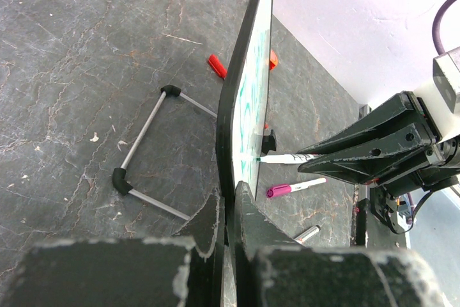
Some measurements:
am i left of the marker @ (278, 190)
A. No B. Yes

B

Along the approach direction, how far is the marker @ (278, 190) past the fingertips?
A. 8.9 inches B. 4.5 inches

B

